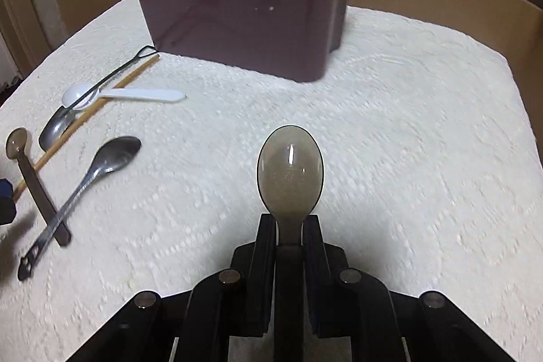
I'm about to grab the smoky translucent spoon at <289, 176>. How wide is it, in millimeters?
approximately 31mm
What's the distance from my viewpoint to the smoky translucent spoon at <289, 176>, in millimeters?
approximately 127mm
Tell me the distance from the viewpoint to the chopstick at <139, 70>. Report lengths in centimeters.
approximately 21.7cm
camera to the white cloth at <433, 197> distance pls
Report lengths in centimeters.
approximately 14.3cm
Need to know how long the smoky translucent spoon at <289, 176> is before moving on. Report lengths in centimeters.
approximately 6.0cm
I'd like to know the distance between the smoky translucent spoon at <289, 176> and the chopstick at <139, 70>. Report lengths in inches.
approximately 7.3in
